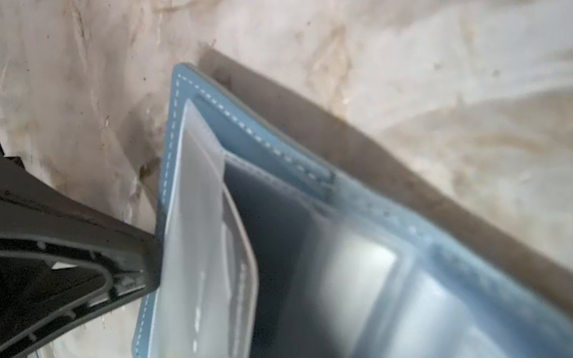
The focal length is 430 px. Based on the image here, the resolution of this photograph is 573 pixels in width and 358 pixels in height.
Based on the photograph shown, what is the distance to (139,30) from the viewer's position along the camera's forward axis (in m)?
0.136

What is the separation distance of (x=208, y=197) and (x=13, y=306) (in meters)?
0.084

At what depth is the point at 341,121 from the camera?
0.084m

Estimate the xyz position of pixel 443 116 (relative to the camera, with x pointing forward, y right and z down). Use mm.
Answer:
(70, 24, -9)

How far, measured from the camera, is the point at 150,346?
0.140m

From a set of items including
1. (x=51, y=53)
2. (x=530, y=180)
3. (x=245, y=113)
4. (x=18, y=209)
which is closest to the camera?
(x=530, y=180)

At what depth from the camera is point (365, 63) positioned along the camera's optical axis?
79 mm

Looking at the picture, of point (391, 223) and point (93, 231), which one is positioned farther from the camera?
point (93, 231)

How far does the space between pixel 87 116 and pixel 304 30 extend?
12.3 cm

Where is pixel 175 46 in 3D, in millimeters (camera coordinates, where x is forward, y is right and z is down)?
(121, -33, -36)

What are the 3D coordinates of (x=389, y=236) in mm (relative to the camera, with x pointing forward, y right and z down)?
(75, 17, 9)

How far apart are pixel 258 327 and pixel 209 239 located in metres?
0.023

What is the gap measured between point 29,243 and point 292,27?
9.1 cm

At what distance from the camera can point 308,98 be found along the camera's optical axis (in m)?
0.089

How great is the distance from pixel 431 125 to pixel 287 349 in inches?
2.12

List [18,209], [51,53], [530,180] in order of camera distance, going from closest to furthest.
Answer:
[530,180] → [18,209] → [51,53]

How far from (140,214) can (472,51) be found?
11.5 cm

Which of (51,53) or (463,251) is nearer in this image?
(463,251)

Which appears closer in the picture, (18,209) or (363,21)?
(363,21)

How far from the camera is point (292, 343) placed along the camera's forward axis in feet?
0.309

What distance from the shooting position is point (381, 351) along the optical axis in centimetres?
7.9

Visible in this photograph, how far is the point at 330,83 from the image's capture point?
0.277ft

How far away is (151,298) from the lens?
5.28 inches
